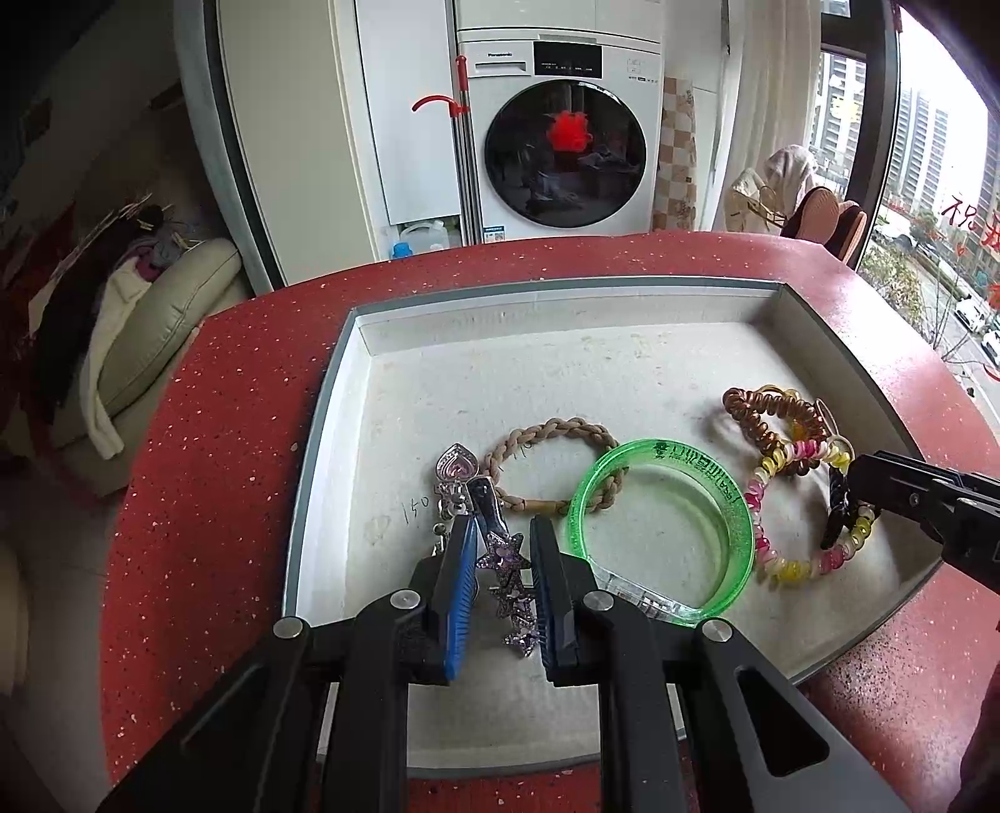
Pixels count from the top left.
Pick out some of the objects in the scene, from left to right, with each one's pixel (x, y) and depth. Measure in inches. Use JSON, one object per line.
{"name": "white shallow box", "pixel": [407, 381], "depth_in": 8.1}
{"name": "silver heart charm", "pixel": [458, 463], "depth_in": 6.4}
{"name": "brown braided bracelet", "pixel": [597, 436], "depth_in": 6.6}
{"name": "green plastic bangle", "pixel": [690, 461], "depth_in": 5.7}
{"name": "brown braided bracelet", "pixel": [747, 407], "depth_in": 6.1}
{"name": "colorful beaded bracelet", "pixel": [810, 448], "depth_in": 5.3}

